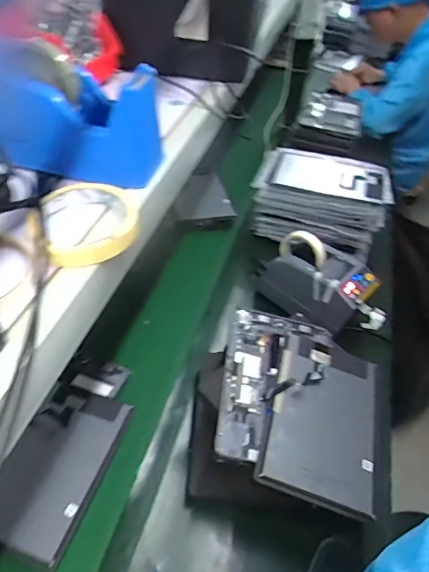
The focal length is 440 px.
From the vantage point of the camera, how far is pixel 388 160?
1695 millimetres

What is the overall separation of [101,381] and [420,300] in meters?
0.973

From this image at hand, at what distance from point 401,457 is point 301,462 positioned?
3.943 feet

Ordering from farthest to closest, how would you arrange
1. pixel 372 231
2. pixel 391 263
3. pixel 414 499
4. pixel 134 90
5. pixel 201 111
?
pixel 414 499, pixel 391 263, pixel 372 231, pixel 201 111, pixel 134 90

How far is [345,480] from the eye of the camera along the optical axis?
22.63 inches

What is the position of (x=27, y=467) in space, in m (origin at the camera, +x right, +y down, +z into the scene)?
(-0.278, 0.270, 0.650)

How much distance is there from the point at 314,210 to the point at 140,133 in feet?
2.118

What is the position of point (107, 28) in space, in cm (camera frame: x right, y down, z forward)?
(-14.1, -34.0, 57.9)

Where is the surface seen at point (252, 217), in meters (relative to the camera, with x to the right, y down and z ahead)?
(0.095, -0.170, 1.090)

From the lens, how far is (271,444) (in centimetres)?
58.0

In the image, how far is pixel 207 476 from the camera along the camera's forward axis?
0.640 metres

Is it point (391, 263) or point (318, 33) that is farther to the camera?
point (318, 33)

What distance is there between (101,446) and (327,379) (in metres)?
0.364

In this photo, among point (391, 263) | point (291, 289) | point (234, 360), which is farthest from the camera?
point (391, 263)

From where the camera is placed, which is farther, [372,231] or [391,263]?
[391,263]

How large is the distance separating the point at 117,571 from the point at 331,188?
0.856 m

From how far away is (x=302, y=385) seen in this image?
645 millimetres

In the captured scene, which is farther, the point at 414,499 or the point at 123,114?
the point at 414,499

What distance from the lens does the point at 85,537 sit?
66.9 cm

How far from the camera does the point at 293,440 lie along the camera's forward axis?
0.594 m

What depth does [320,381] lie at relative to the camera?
0.661 meters

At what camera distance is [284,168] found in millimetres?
1129

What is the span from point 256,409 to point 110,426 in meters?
0.245
